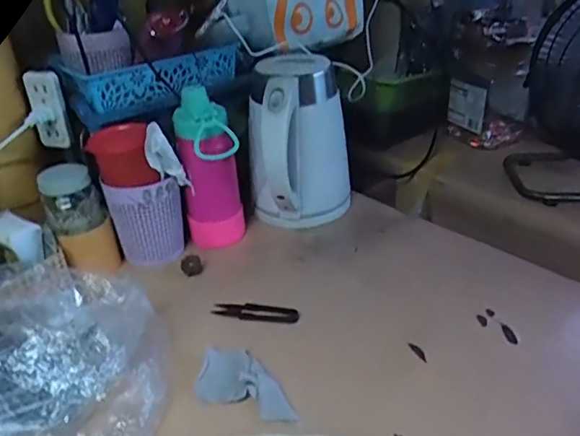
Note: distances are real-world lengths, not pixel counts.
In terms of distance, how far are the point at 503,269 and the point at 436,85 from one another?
0.49m

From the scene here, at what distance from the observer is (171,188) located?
680 millimetres

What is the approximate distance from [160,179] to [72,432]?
30.9cm

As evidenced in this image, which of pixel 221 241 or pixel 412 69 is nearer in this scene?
pixel 221 241

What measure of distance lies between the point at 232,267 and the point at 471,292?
29.3 cm

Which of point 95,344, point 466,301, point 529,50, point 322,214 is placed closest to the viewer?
point 95,344

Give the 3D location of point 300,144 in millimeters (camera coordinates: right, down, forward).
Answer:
(14, -97, 712)

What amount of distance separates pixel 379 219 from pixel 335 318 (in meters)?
0.21

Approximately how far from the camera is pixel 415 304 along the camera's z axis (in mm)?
624

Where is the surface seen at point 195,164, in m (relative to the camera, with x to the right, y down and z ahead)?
(-0.117, -0.067, 0.670)

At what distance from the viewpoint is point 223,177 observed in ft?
2.29

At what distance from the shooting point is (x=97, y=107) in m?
0.69

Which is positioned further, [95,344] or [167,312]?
[167,312]

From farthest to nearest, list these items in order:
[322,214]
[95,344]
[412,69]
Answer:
[412,69] > [322,214] > [95,344]

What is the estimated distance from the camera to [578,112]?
2.839 ft

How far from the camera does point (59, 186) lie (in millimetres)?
643

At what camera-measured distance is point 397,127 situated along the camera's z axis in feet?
3.22

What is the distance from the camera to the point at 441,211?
88.8 centimetres

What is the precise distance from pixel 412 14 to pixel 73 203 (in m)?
0.74

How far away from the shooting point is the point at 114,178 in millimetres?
646

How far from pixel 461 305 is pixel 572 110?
444 mm

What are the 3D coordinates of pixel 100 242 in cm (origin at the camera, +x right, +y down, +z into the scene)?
(-24.1, 3.1, 68.5)

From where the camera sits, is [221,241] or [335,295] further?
[221,241]
